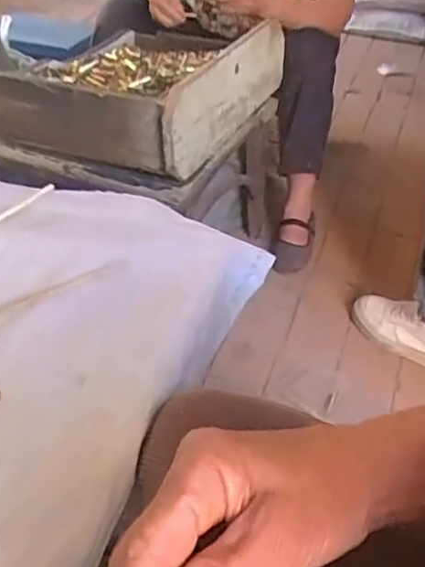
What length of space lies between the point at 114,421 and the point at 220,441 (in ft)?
0.664

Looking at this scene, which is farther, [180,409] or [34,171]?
[34,171]

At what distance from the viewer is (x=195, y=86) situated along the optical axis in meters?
0.917

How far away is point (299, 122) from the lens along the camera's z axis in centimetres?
136.4

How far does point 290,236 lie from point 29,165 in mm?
655

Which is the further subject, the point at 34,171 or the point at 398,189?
the point at 398,189

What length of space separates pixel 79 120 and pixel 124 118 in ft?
0.274

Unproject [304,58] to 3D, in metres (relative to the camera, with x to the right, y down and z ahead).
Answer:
(0.197, -0.481, 1.312)

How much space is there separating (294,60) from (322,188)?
40.9cm

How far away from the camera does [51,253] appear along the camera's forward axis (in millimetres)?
564

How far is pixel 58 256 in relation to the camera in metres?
0.562

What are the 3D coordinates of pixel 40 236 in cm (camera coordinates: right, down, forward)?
(-15.9, -4.4, 58.6)

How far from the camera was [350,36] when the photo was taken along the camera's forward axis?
254.3 centimetres

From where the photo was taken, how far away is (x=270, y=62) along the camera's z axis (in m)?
1.188

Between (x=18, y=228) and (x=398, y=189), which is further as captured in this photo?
(x=398, y=189)

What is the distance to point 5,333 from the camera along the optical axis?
1.646 feet

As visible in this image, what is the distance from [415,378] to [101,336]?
0.887 m

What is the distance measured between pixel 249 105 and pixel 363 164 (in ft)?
2.225

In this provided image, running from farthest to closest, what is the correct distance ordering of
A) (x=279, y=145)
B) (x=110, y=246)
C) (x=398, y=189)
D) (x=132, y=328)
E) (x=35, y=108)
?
1. (x=398, y=189)
2. (x=279, y=145)
3. (x=35, y=108)
4. (x=110, y=246)
5. (x=132, y=328)

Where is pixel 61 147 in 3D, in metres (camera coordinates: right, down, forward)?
(-0.239, -0.216, 0.998)

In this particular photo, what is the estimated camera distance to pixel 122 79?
39.82 inches

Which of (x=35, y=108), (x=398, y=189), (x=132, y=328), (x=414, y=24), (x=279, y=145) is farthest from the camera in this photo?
(x=414, y=24)

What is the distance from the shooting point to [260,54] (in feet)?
3.728
